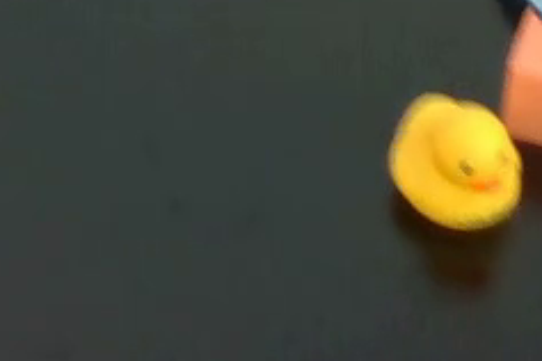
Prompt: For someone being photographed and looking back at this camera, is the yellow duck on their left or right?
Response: Left.

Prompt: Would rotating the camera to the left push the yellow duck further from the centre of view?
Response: Yes.

